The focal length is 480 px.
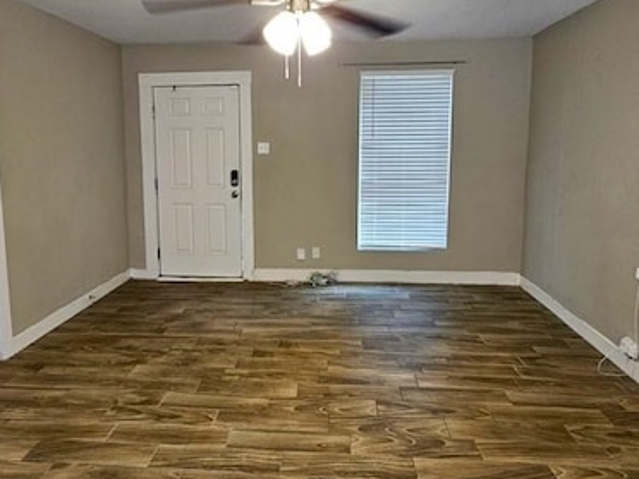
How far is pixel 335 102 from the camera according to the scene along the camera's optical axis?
4726 mm

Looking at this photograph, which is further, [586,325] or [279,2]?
[586,325]

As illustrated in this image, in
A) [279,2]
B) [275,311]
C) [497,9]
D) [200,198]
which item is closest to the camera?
[279,2]

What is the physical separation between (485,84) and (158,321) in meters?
3.73

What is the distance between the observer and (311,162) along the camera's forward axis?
4.85 m

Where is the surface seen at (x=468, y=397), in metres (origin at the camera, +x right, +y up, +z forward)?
(0.84, -0.89, 2.86)

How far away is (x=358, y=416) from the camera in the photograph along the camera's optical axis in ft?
8.67

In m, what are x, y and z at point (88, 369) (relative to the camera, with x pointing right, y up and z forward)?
(-1.49, -0.83, 3.11)

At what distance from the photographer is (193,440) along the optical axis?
95.0 inches

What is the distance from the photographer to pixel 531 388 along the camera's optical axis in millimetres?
2968

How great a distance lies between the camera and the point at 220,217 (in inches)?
196

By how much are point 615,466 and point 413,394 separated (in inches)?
38.8

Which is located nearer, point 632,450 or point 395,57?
point 632,450

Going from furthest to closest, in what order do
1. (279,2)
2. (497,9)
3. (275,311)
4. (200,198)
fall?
(200,198), (275,311), (497,9), (279,2)

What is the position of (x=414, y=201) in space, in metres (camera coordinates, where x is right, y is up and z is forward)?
(0.96, 0.41, 4.91)

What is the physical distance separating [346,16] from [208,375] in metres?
2.30

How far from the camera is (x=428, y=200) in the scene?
16.1 feet

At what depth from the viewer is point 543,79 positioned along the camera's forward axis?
433 cm

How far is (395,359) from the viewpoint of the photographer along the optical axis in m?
3.31

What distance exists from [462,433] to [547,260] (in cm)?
241

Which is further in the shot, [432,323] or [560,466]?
[432,323]

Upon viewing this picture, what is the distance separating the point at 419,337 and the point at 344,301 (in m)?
0.95

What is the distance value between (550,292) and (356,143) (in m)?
2.23
